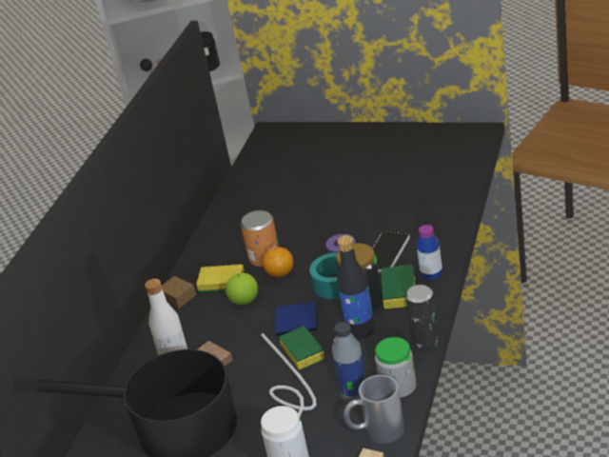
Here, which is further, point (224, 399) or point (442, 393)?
point (442, 393)

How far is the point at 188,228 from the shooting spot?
3.128 m

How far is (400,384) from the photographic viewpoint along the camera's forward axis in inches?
89.05

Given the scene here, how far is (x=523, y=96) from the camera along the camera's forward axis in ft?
15.761

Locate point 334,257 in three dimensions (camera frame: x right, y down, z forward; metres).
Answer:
(0.066, 0.064, 2.617)

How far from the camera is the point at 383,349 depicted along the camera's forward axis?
225.5 centimetres

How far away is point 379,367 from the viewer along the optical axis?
7.412ft

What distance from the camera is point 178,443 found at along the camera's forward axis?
86.76 inches

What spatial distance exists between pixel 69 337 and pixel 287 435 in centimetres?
66.6

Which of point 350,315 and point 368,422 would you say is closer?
point 368,422

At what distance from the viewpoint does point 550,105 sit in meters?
4.716

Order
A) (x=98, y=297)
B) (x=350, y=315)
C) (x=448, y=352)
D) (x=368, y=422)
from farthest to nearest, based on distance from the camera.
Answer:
(x=448, y=352) > (x=98, y=297) > (x=350, y=315) > (x=368, y=422)

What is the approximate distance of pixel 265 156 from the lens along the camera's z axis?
10.178ft

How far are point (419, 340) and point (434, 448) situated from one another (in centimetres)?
103.3

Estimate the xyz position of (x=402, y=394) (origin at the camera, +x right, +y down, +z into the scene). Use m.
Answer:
(0.187, 0.318, 2.277)

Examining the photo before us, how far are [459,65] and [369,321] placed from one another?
2.804 feet

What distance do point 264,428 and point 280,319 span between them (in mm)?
460
